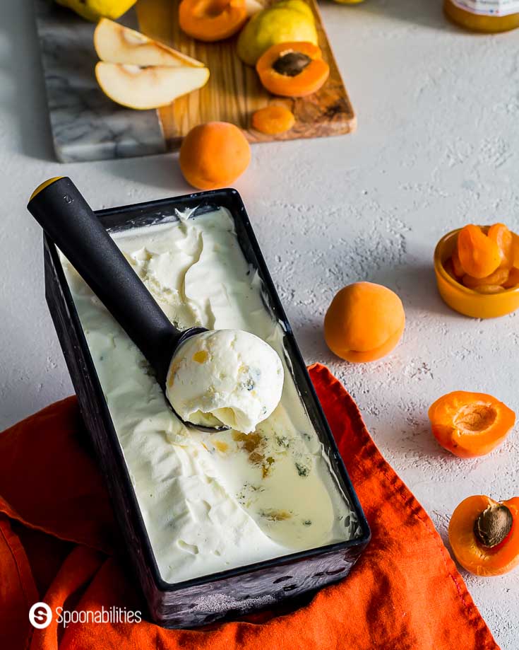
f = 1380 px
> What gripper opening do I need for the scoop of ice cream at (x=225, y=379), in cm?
5.7 cm.
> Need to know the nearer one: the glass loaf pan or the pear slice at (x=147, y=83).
The glass loaf pan.
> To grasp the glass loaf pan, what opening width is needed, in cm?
11.4 cm.
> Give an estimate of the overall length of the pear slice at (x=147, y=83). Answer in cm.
7.8 cm.
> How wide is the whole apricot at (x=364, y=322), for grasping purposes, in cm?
4.9 cm.
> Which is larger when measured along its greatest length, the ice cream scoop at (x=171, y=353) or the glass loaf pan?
The glass loaf pan.
